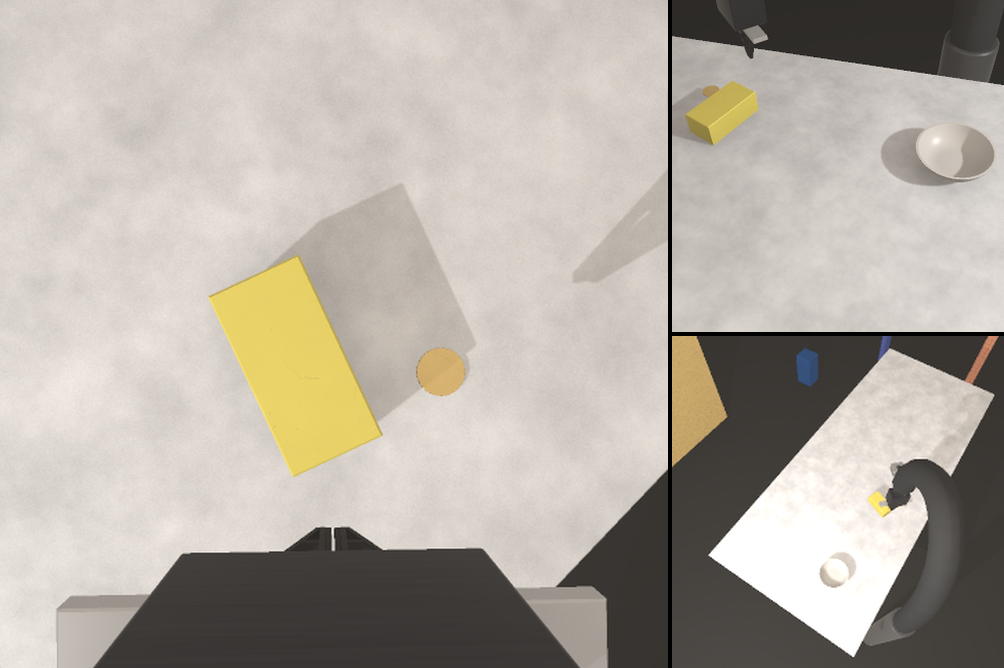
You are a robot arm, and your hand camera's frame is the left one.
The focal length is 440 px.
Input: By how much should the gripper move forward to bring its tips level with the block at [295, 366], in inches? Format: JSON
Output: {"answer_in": 1.8}
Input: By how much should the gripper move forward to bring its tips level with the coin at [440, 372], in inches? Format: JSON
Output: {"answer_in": 3.0}
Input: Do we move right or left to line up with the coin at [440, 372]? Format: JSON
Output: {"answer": "right"}
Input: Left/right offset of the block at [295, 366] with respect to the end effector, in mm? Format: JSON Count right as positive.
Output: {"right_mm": -17}
